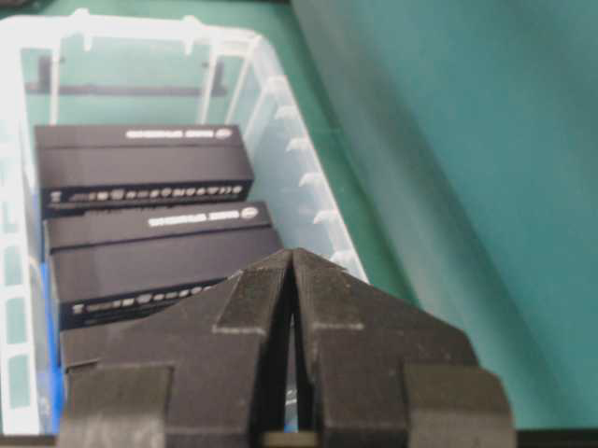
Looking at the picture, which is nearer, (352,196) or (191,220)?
(191,220)

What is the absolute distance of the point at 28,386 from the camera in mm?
262

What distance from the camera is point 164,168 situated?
414mm

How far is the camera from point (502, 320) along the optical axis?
49.7 centimetres

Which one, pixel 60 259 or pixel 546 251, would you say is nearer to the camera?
pixel 60 259

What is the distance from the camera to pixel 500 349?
1.620 ft

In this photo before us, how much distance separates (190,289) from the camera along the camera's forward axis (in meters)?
0.37

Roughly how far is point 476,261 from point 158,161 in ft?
0.92

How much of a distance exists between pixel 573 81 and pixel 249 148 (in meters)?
0.24

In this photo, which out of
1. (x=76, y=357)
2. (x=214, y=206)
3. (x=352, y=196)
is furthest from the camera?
(x=352, y=196)

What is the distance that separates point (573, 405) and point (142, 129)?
0.38 meters

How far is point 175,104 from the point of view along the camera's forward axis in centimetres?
47.4

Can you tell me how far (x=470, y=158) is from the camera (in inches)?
20.63

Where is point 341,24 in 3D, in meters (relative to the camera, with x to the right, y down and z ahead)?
(0.053, -0.240, 0.701)

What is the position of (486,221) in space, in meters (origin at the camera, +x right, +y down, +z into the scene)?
(0.161, -0.009, 0.512)

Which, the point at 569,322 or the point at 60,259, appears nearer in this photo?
the point at 60,259

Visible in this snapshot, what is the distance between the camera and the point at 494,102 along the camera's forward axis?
0.49 meters

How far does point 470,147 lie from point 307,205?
0.20m

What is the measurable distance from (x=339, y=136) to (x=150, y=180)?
0.30 m

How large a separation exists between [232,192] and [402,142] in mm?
229

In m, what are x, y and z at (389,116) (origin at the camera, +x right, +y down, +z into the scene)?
(0.096, -0.119, 0.621)

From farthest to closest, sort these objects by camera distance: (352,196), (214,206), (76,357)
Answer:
1. (352,196)
2. (214,206)
3. (76,357)

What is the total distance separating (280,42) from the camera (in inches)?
28.79
